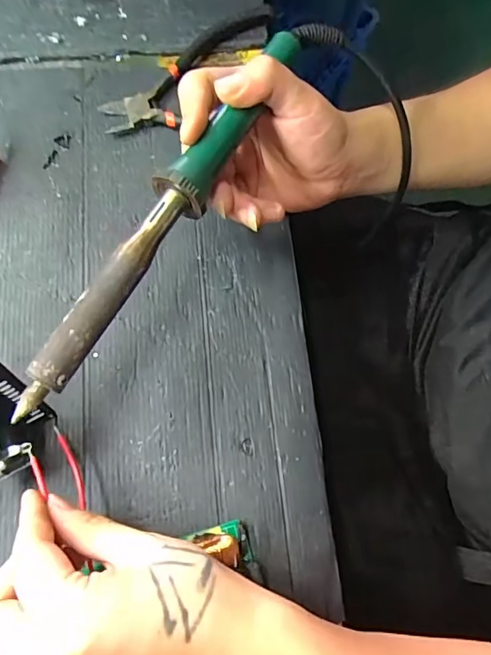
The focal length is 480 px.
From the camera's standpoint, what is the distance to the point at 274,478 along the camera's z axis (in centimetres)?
29.5

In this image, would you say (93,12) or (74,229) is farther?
(93,12)

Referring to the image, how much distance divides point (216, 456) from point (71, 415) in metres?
0.10

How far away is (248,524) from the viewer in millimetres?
286

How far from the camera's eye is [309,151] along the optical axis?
0.29 meters

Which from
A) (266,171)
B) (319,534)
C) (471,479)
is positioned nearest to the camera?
(319,534)

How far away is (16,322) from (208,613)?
21.9 centimetres

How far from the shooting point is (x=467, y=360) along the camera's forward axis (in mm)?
361

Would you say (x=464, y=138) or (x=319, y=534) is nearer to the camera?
(x=319, y=534)

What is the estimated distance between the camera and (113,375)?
30.8cm

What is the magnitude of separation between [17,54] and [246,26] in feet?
0.61

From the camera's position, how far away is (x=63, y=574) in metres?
0.20

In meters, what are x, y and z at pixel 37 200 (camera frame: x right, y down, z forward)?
(-0.150, -0.092, 0.346)

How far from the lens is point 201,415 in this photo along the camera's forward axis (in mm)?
305

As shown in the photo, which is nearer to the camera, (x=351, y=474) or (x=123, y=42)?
(x=123, y=42)

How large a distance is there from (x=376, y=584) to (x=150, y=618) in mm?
304

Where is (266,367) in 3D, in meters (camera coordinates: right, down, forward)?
(0.014, 0.026, 0.317)

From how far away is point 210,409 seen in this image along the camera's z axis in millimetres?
307

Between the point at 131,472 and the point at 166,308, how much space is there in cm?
10.8

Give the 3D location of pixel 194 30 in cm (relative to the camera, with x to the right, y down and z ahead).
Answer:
(-4.2, -24.5, 39.7)

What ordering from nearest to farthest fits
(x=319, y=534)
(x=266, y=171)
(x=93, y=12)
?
(x=319, y=534)
(x=266, y=171)
(x=93, y=12)

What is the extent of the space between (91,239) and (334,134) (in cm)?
18.0

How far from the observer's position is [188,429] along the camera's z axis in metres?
0.30
